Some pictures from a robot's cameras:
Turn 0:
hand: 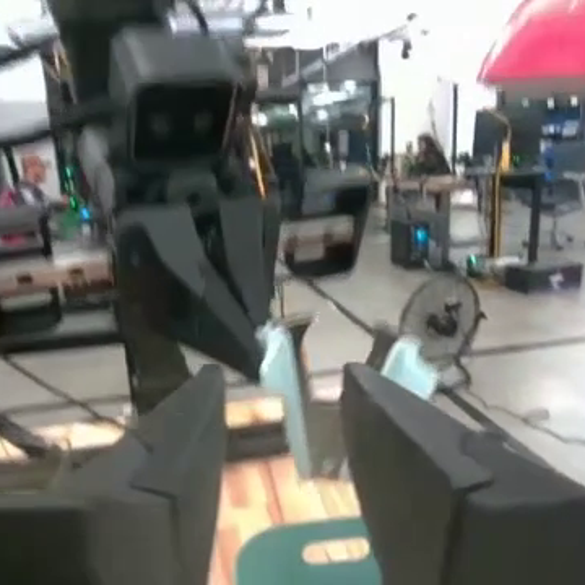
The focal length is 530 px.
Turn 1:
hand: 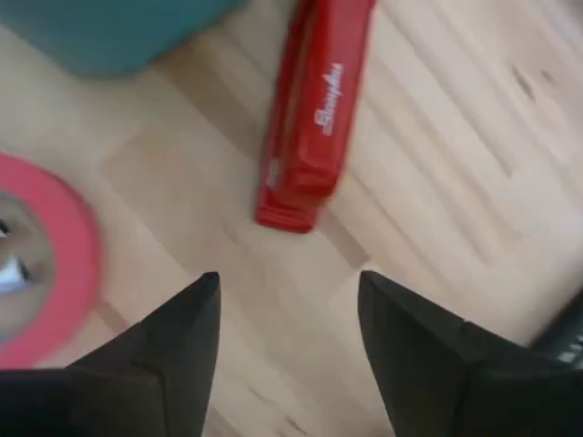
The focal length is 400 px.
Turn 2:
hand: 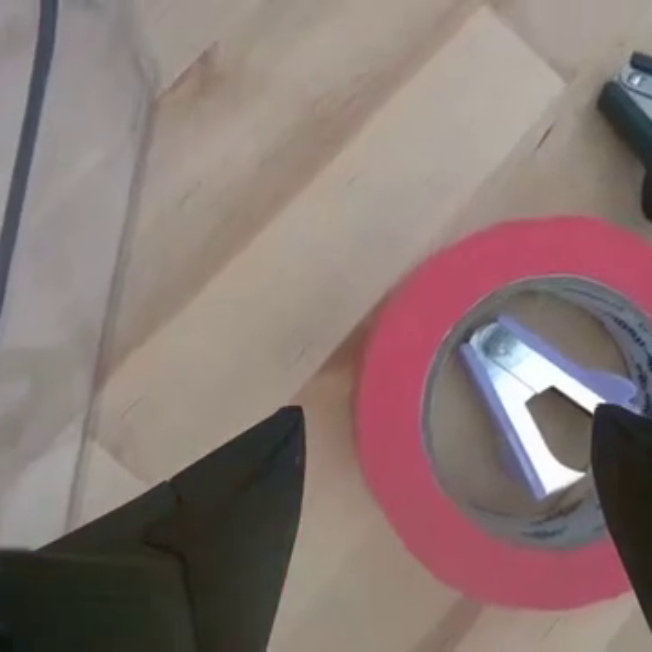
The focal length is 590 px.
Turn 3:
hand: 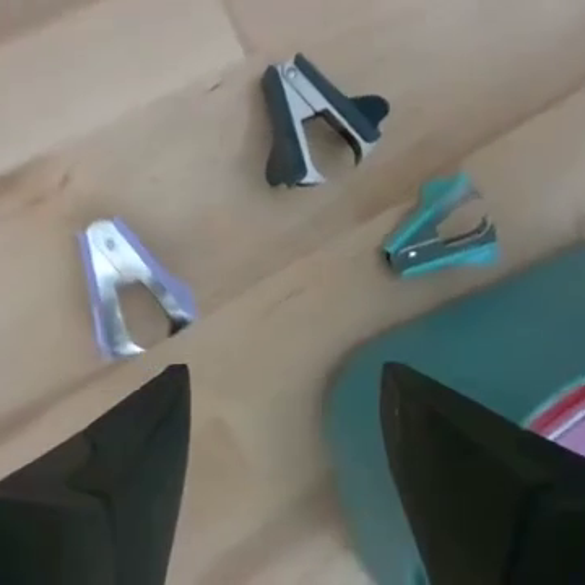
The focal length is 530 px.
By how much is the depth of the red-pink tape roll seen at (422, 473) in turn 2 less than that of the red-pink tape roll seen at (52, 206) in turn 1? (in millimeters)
35 mm

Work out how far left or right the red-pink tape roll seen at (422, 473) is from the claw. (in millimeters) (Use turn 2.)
4 mm left

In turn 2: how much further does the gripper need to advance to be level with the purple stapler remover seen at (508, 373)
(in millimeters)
71 mm

